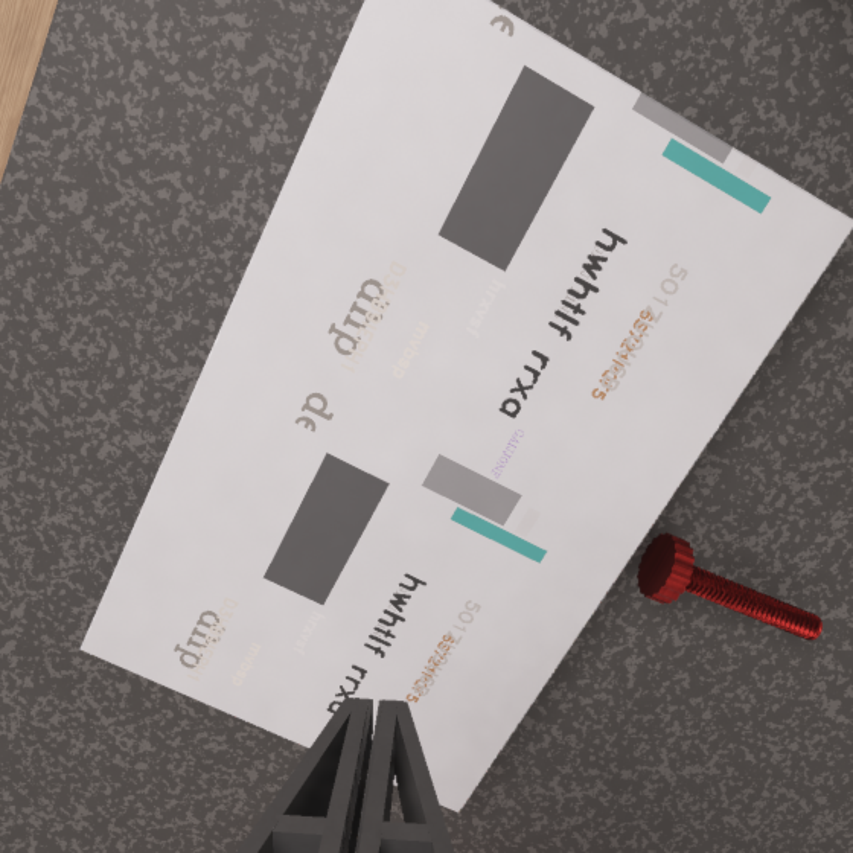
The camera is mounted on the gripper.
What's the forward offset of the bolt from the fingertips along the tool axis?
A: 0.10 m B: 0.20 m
A
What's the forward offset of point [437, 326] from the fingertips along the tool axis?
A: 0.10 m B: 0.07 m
A
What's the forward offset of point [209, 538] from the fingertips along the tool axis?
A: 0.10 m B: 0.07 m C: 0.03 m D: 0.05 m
A
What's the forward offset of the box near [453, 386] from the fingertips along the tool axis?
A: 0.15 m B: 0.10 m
B
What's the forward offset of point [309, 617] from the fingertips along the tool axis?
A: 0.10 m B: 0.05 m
A
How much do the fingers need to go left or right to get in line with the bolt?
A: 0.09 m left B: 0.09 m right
B
